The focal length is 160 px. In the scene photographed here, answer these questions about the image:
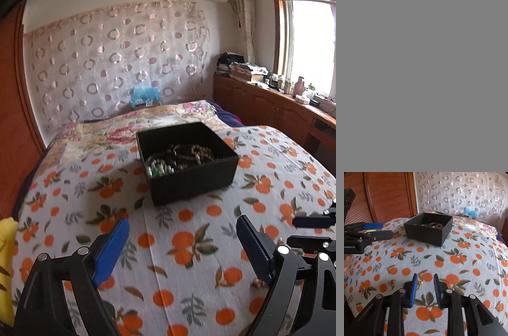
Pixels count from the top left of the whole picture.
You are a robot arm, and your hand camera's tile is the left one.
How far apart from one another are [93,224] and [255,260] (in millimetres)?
203

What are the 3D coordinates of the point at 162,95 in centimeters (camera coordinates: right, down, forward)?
(-9.1, -94.1, 193.4)

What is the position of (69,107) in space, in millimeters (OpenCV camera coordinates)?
(-1255, -768, 1618)

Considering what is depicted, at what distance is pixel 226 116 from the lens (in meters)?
1.187

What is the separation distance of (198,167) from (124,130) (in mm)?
1001

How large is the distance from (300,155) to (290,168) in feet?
0.290

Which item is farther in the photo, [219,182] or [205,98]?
[205,98]

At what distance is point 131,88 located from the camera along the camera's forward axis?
5.875 ft

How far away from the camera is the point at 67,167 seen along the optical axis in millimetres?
305

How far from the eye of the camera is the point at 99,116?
184.7 centimetres

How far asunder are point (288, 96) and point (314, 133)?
471 millimetres

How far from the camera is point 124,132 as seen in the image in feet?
3.501

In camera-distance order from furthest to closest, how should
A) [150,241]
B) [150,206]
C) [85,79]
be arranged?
[85,79], [150,206], [150,241]

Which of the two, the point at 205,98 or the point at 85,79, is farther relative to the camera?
the point at 205,98

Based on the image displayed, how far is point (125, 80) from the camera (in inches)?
66.81

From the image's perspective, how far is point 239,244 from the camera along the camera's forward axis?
161 millimetres

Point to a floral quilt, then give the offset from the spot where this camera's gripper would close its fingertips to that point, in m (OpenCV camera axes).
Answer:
[101,132], offset (-0.522, -0.314, 0.985)

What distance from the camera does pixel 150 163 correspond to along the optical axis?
0.279 meters

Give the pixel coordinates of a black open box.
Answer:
(188, 165)
